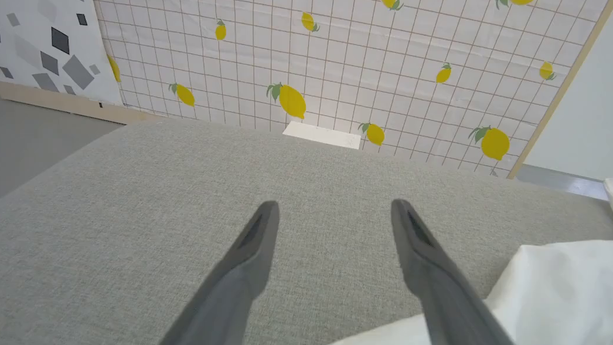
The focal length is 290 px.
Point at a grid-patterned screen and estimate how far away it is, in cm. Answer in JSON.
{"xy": [360, 47], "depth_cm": 73.6}
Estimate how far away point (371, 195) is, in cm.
27.6
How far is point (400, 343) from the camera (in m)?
0.157
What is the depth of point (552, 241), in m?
0.251
